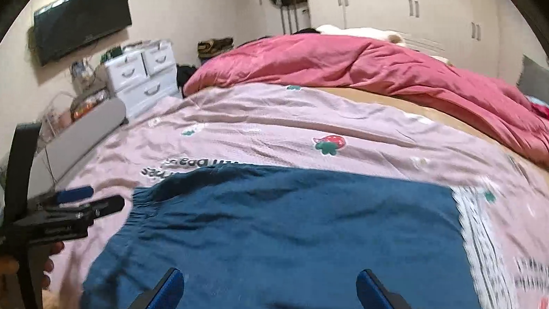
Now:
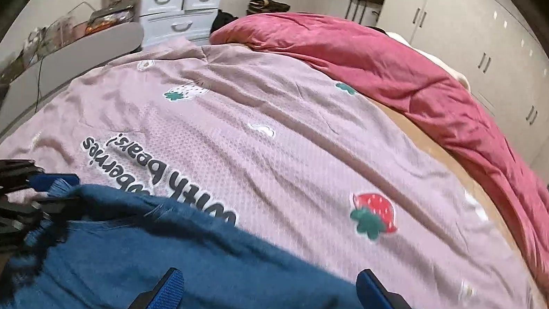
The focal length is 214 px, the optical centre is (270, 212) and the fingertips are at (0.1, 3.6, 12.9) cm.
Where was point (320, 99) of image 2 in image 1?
[279, 101]
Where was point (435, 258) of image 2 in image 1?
[383, 151]
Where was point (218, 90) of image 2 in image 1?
[215, 120]
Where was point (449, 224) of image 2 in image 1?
[391, 133]
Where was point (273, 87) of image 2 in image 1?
[249, 106]
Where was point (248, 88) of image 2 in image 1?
[233, 112]
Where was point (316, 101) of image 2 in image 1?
[277, 103]
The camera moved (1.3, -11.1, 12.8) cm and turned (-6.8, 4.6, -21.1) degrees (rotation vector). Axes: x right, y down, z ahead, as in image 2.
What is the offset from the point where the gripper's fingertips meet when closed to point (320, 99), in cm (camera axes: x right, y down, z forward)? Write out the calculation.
Match in image 1: (279, 101)
Lens distortion: too large to triangulate
Depth: about 27.0 cm
Right of the camera: about 7.1 cm
Down from the camera: about -16.1 cm
Offset = (right, down, depth) - fingertips = (7.1, -16.1, 27.0) - (0.1, 3.6, 12.9) = (7.0, -19.7, 14.1) cm
Between the fingers? no
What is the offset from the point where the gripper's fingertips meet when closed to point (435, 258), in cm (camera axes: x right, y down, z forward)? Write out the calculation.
Match in image 1: (383, 151)
Lens distortion: too large to triangulate
Depth: about 16.8 cm
Right of the camera: about 17.0 cm
Down from the camera: about 4.8 cm
Offset = (right, down, depth) - fingertips = (17.0, 4.8, 16.8) - (0.1, 3.6, 12.9) = (16.9, 1.2, 3.9) cm
Between the fingers? no
